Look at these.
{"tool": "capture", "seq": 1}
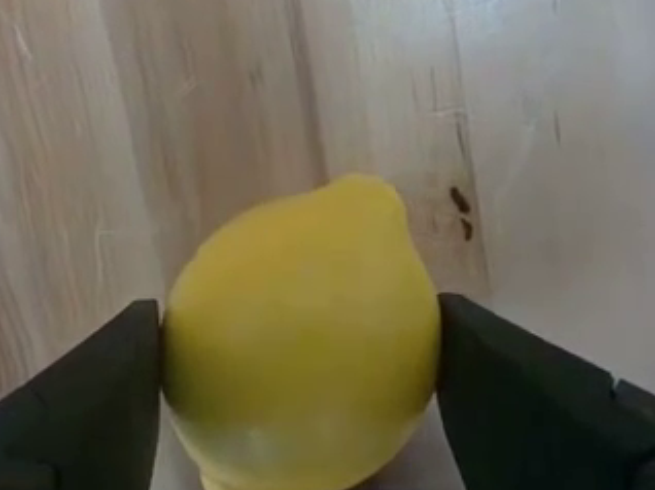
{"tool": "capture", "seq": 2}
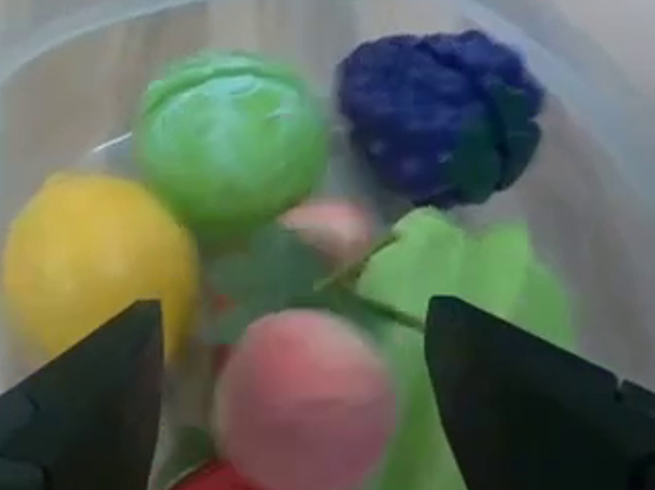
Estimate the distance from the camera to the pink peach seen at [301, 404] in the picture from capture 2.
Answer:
0.119 m
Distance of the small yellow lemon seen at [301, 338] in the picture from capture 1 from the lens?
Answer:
0.091 m
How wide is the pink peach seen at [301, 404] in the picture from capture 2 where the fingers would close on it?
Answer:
0.034 m
